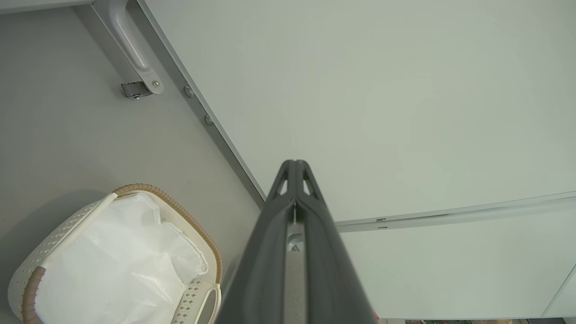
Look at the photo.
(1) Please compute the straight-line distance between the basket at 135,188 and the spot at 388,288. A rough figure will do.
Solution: Best guess: 51 inches.
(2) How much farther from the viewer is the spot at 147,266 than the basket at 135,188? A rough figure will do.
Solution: Looks like 3 inches.
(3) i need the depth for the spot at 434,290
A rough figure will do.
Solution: I'd estimate 43 inches.
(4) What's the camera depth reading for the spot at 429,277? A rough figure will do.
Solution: It's 41 inches away.
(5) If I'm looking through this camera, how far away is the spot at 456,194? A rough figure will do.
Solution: About 28 inches.
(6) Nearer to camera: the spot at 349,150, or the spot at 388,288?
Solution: The spot at 349,150 sits closer.
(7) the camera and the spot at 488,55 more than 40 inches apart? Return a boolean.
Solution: false
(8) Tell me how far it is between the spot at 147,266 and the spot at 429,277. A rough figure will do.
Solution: About 47 inches.
